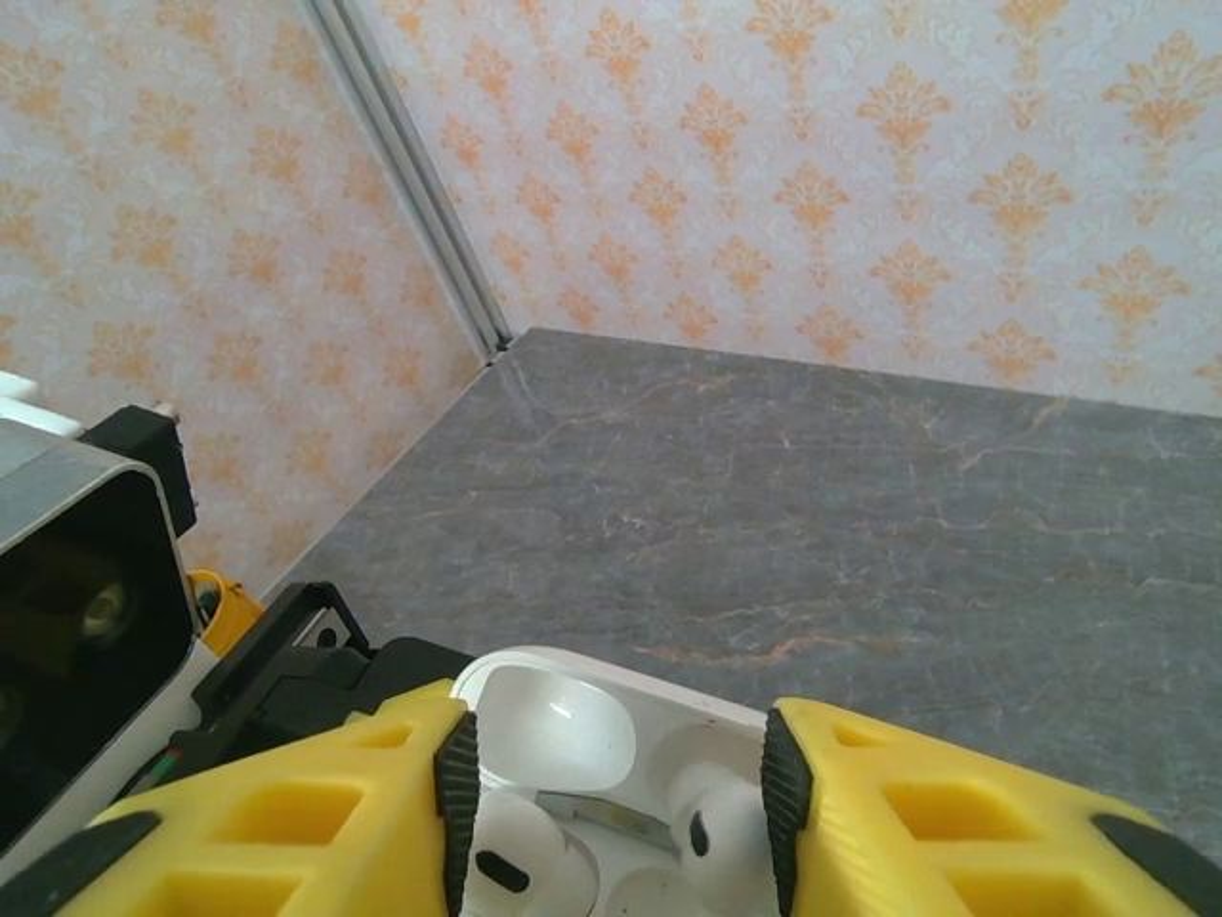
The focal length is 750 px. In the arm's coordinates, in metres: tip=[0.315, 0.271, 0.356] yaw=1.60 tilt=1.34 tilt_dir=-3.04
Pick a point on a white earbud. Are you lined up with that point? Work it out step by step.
White earbud: pixel (527, 874)
Going straight down, the gripper lands at: (661, 798)
Error right in the picture ≈ -0.018 m
Error up in the picture ≈ -0.008 m
Picture right, in the arm's axes = (cos(yaw), sin(yaw)) = (cos(1.60), sin(1.60)) = (-0.029, 1.000)
Picture up, in the arm's axes = (-sin(yaw), cos(yaw)) = (-1.000, -0.029)
Move = error right × picture right + error up × picture up = -0.018 × (-0.029, 1.000) + (-0.008) × (-1.000, -0.029) = (0.009, -0.018) m
New position = tip + move = (0.315, 0.271) + (0.009, -0.018) = (0.324, 0.253) m
Distance to move = √(0.009² + (-0.018)²) = 0.02012 m
Lined up (within 0.02 m)? 0.02012 ≥ 0.02, so no
